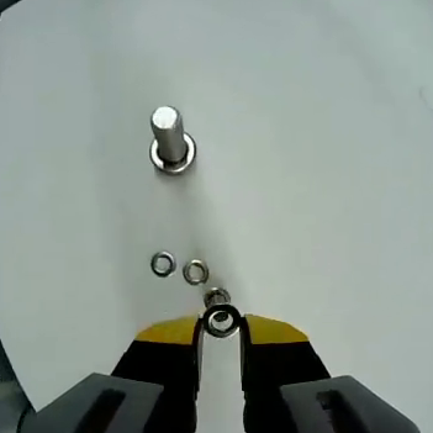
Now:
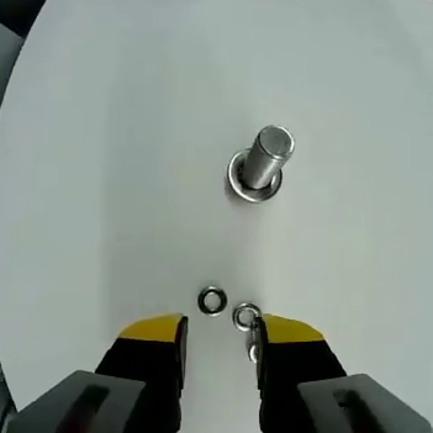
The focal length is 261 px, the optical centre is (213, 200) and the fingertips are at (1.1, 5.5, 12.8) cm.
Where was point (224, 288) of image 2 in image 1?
[173, 252]
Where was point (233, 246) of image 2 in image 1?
[174, 215]
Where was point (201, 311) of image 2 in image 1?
[156, 275]
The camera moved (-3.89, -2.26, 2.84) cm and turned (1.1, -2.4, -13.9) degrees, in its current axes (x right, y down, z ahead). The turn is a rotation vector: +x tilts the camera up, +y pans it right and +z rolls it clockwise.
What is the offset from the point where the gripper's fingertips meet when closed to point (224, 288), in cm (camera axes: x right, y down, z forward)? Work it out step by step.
Match in image 1: (173, 252)
Lens distortion: small
Corrected for the turn = (173, 252) rotated by (-1.1, 2.4, 13.9) degrees = (172, 247)
Shift in x = 172 − 224 = -52 px
Pixels from centre = 172 − 213 = -41 px
Depth = (focal length × move right − pixels from centre × move ahead) ÷ shift = (261 × (-3.89) − (-41) × 2.84) ÷ (-52) = (-1015.29 − (-116.44)) ÷ (-52) = -898.85 ÷ (-52) = 17.3 cm
Right of the camera ≈ 0.8 cm
Down from the camera ≈ 6.1 cm
Offset = (right, down, depth) − fingertips = (0.8, 6.1, 17.3) − (1.1, 5.5, 12.8) = (-0.3, 0.6, 4.5) cm
Between the fingers? no
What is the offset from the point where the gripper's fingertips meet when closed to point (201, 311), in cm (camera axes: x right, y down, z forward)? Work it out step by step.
Match in image 1: (156, 275)
Lens distortion: too large to triangulate
Estimated depth ≈ 16.0 cm
Right of the camera ≈ -0.8 cm
Down from the camera ≈ 7.3 cm
Offset = (right, down, depth) − fingertips = (-0.8, 7.3, 16.0) − (1.1, 5.5, 12.8) = (-1.9, 1.8, 3.2) cm
Between the fingers? no
